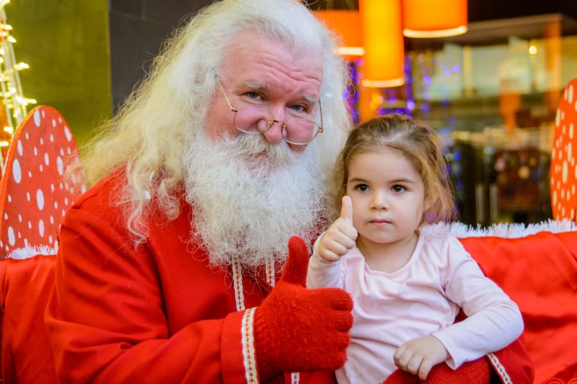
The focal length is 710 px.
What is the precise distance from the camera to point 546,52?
6.77 metres

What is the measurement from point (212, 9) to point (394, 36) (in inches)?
106

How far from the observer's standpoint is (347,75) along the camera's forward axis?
2.42 metres

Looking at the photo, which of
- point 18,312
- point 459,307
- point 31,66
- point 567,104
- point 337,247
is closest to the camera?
point 337,247

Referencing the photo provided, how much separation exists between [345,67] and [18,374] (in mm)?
1426

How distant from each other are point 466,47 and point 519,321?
6286mm

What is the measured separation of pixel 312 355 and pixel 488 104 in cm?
665

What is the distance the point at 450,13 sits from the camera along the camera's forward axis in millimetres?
3794

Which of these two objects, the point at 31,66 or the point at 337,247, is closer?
the point at 337,247

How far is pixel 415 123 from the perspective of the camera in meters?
1.90

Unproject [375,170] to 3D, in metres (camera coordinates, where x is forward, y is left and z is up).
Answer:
(1.78, -0.22, 0.05)

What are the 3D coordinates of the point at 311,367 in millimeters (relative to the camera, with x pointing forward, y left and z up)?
(1387, -45, -342)

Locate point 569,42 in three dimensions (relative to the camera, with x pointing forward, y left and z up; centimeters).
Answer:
(633, -252, 134)

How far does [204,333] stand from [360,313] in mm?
451

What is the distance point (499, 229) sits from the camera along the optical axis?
7.60 feet

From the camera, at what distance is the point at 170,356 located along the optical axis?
1484 millimetres

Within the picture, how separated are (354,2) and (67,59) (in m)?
3.25

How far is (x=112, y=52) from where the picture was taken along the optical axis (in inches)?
169

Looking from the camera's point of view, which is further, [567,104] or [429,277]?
[567,104]

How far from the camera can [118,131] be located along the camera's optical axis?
2267 mm

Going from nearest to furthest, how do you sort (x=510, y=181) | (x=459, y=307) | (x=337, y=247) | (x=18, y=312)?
1. (x=337, y=247)
2. (x=459, y=307)
3. (x=18, y=312)
4. (x=510, y=181)

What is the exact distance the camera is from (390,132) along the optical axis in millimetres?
1834
